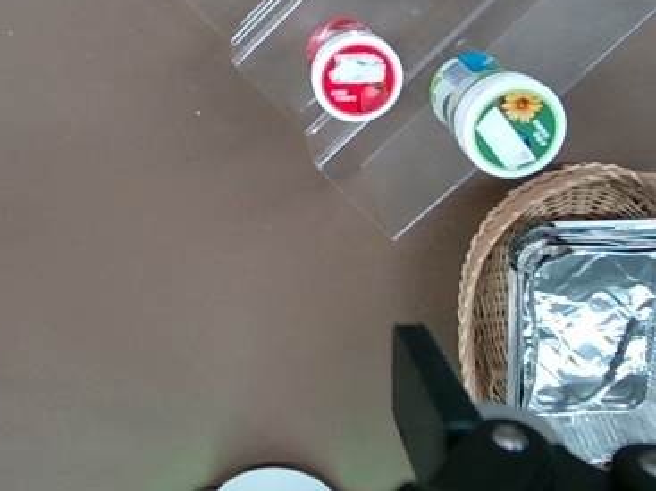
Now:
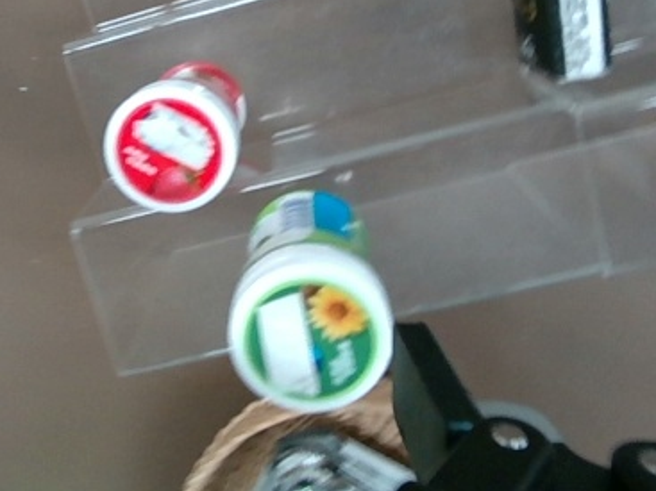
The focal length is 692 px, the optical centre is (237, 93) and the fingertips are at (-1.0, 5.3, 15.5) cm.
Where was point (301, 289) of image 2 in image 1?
[495, 103]
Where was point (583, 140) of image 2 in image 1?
out of view
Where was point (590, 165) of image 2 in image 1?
out of view
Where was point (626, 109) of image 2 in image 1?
out of view
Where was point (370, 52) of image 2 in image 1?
out of view
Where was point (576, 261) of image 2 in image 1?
[645, 7]
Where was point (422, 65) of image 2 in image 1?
out of view
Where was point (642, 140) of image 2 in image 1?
out of view
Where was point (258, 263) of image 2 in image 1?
[458, 107]
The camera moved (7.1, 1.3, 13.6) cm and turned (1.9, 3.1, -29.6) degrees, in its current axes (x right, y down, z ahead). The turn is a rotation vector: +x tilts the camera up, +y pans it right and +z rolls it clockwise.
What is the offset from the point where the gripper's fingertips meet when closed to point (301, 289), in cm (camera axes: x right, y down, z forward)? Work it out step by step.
Same point in image 1: (495, 103)
Lens distortion: small
With the camera's turn undone = (495, 103) rotated by (-1.9, -3.1, 29.6) degrees = (412, 240)
Shift in x = 412 − 301 = 111 px
Pixels from centre = 412 − 237 = 175 px
Depth = (focal length × move right − pixels from centre × move ahead) / shift = (692 × 7.1 − 175 × 13.6) / 111 = (4913.2 − 2380) / 111 = 2533.2 / 111 = 22.8 cm
Right of the camera = (x − centre x) × depth / focal length = (301 − 237) × 22.8 / 692 = 2.1 cm
Down from the camera = (y − centre y) × depth / focal length = (289 − 93) × 22.8 / 692 = 6.5 cm
From the fingertips = (right, down, depth) − fingertips = (2.1, 6.5, 22.8) − (-1.0, 5.3, 15.5) = (3.1, 1.2, 7.3) cm
Would the fingertips close on that exact spot? no
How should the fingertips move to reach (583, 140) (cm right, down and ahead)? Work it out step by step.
Same point in image 1: out of view, so can't triangulate
Depth ≈ 29.4 cm
Right of the camera ≈ 14.9 cm
Down from the camera ≈ 2.0 cm
From the fingertips = (right, down, depth) − fingertips = (14.9, 2.0, 29.4) − (-1.0, 5.3, 15.5) = (15.9, -3.3, 13.9) cm
Would the fingertips close on that exact spot? no
